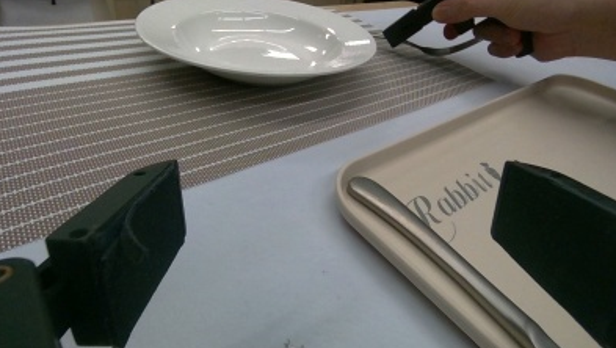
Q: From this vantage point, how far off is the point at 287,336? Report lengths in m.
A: The camera is 0.134 m from the point at 287,336.
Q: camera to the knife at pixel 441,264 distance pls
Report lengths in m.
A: Approximately 0.163 m.
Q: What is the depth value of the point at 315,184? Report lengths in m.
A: That's 0.206 m.
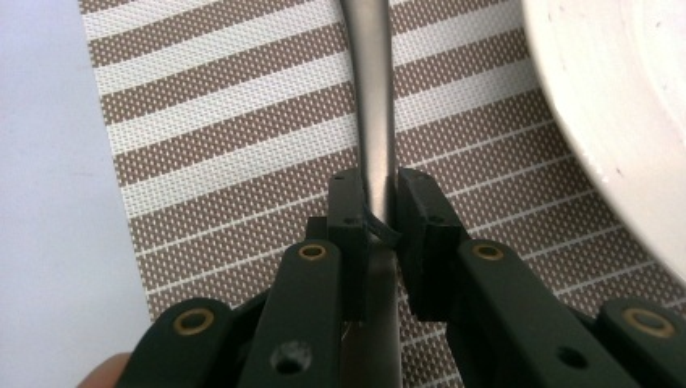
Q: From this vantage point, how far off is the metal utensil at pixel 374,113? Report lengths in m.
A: The camera is 0.098 m from the metal utensil at pixel 374,113.
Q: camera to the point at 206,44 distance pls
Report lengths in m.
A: Approximately 0.125 m.
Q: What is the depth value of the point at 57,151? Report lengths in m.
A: That's 0.120 m.
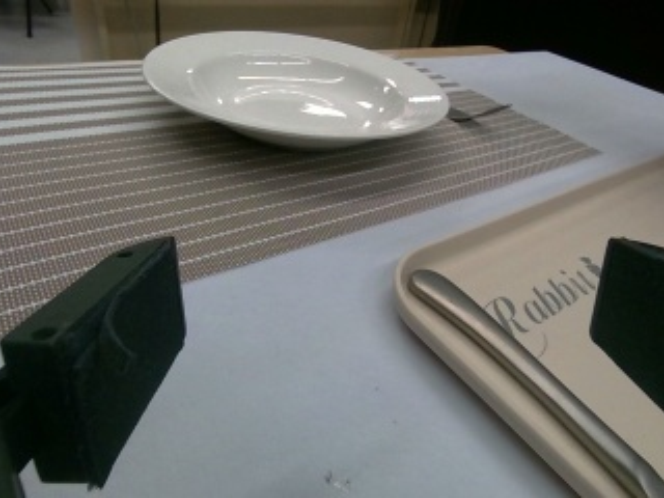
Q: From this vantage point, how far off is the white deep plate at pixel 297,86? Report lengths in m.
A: The camera is 0.376 m from the white deep plate at pixel 297,86.
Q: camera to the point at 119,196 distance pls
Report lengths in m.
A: Approximately 0.234 m.
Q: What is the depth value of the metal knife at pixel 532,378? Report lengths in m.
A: That's 0.165 m.
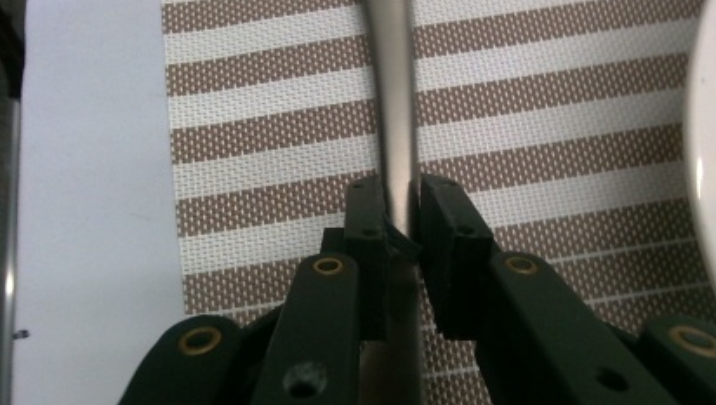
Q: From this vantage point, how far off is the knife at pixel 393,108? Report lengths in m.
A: The camera is 0.101 m from the knife at pixel 393,108.
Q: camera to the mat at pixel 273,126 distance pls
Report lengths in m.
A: Approximately 0.119 m.
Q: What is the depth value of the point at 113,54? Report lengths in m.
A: That's 0.125 m.
